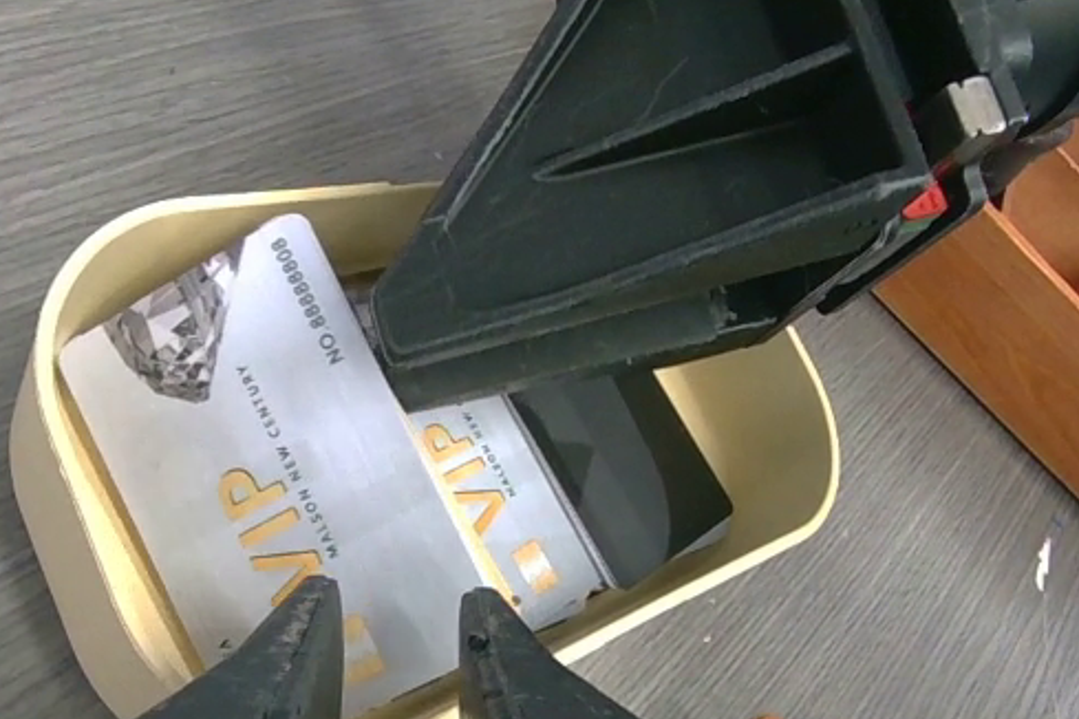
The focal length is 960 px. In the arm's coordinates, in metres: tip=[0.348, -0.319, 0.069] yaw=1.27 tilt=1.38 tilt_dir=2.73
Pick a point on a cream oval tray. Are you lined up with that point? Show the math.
Cream oval tray: at (746, 395)
Spot straight below the gripper: (367, 623)
Offset right in the picture ≈ 0.107 m
Offset up in the picture ≈ 0.079 m
Picture right, in the arm's axes = (cos(yaw), sin(yaw)) = (cos(1.27), sin(1.27)) = (0.296, 0.955)
Picture up, in the arm's axes = (-sin(yaw), cos(yaw)) = (-0.955, 0.296)
Move = offset right * picture right + offset up * picture up = 0.107 * (0.296, 0.955) + 0.079 * (-0.955, 0.296) = (-0.044, 0.126) m
New position = tip + move = (0.348, -0.319) + (-0.044, 0.126) = (0.304, -0.193) m
Distance to move = sqrt((-0.044)^2 + 0.126^2) = 0.133 m
Lined up (within 0.02 m)? 0.133 >= 0.02, so no
